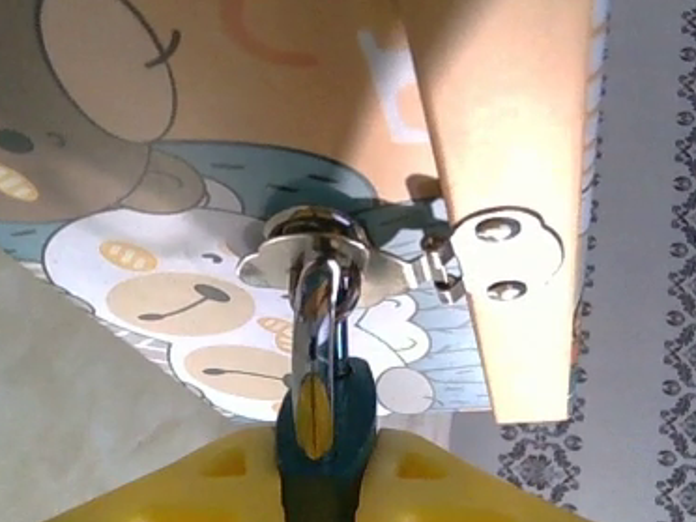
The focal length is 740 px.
The depth of the surface at (365, 189) is 8.9 centimeters.
The distance from the camera to the surface at (403, 60) is 7.0 centimeters.
The distance between the lens and the surface at (255, 449) is 8.6 centimeters.
The camera is separated from the surface at (32, 49) by 7.4 centimeters.
In this photo, of the surface at (560, 500) and the surface at (96, 266), the one closer to the camera is the surface at (96, 266).
